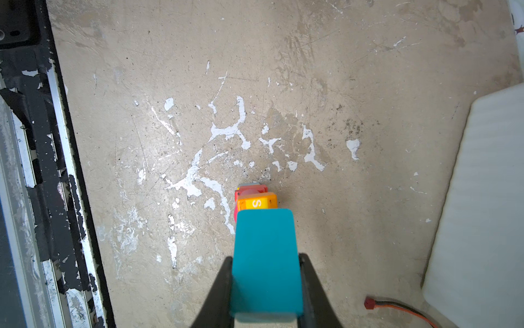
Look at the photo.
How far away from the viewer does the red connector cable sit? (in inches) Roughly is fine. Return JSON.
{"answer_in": 11}
